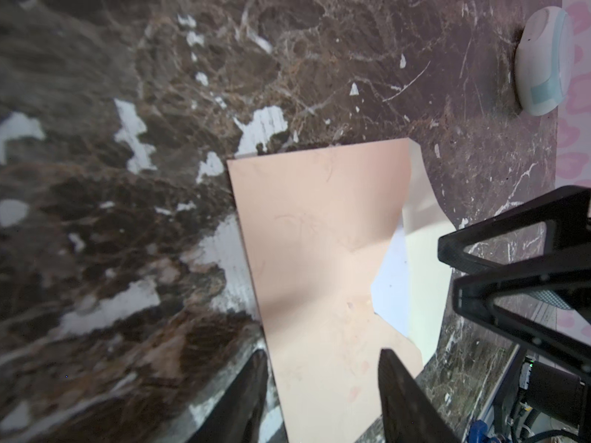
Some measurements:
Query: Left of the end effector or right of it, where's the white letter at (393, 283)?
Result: right
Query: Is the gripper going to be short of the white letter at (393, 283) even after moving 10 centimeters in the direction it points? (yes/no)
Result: no
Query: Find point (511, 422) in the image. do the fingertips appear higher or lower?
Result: higher
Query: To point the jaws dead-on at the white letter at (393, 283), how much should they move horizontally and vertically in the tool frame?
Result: 5.0 centimeters to the right; 2.3 centimeters down
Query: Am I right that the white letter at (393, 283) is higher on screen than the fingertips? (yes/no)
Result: yes
